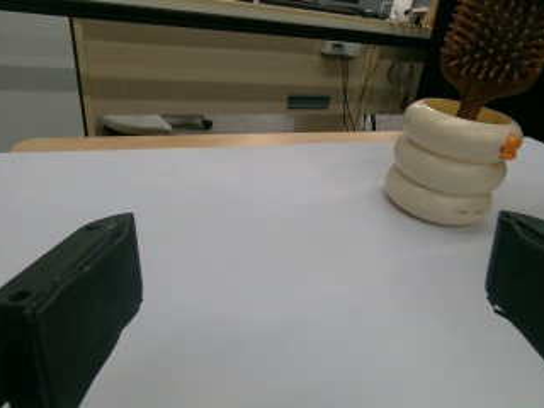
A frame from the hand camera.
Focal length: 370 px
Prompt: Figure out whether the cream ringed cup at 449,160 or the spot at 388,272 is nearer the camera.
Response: the spot at 388,272

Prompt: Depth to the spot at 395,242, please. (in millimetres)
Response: 312 mm

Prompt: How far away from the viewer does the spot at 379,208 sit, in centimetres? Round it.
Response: 36 cm

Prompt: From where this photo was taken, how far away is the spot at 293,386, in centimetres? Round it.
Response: 19 cm

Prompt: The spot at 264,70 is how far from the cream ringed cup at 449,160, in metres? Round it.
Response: 1.29 m

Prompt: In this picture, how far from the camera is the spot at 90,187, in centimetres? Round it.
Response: 33 cm

